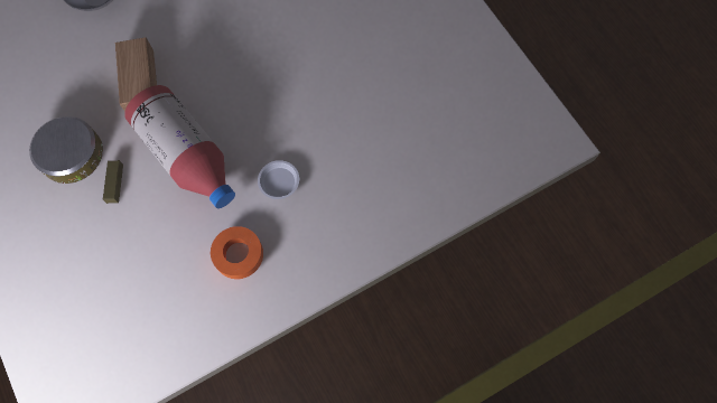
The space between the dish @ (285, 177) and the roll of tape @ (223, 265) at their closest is 5.0cm.
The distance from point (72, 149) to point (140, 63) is 14.7cm.
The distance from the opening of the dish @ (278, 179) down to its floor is 0.8cm.
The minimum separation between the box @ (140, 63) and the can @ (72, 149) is 4.7cm.
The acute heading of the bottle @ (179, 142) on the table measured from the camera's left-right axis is 50°.
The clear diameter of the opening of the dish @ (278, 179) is 4.8cm.
